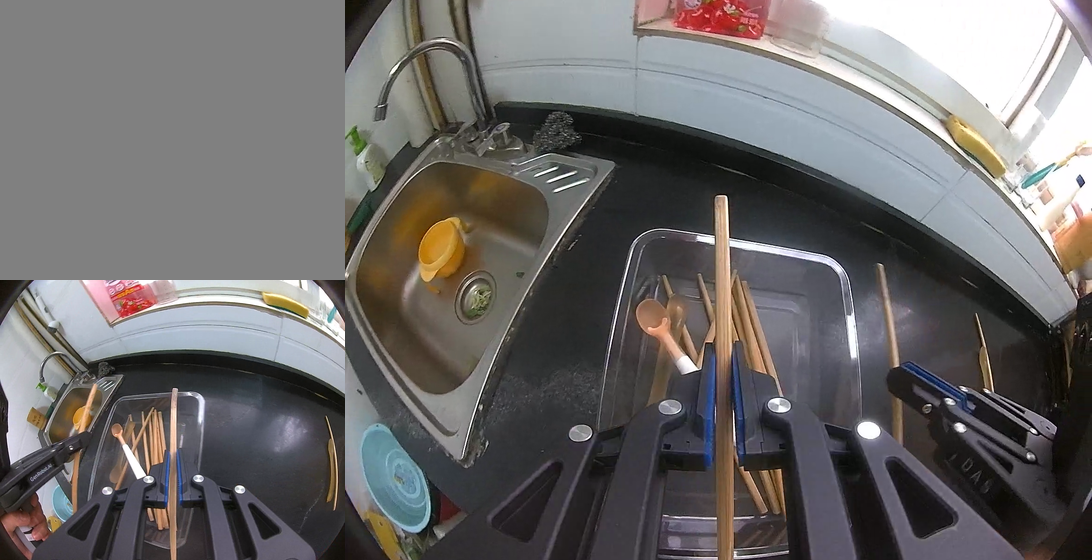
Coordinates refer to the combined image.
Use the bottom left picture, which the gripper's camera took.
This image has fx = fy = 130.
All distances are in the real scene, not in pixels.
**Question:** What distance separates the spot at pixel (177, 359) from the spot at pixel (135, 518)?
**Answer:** 0.382 metres

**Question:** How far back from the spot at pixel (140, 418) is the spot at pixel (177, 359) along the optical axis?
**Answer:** 0.047 metres

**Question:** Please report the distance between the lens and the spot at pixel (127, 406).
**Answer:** 0.304 metres

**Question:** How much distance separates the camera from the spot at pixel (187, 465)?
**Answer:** 0.099 metres

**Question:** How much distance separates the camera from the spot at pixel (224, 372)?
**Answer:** 0.306 metres

